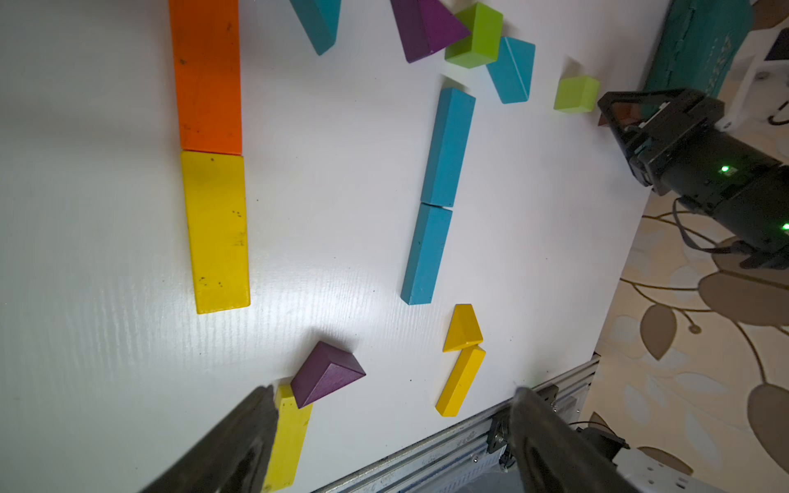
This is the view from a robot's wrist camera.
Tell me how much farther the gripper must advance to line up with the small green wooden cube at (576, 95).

27.2 cm

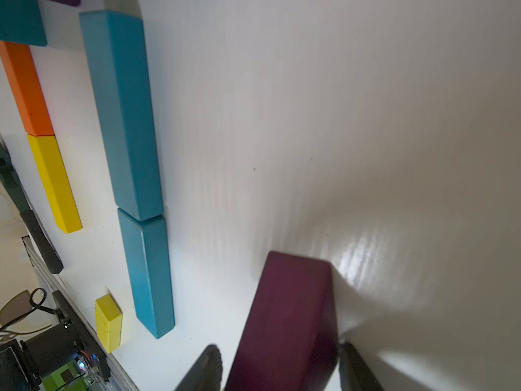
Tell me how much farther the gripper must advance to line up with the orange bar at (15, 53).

15.3 cm

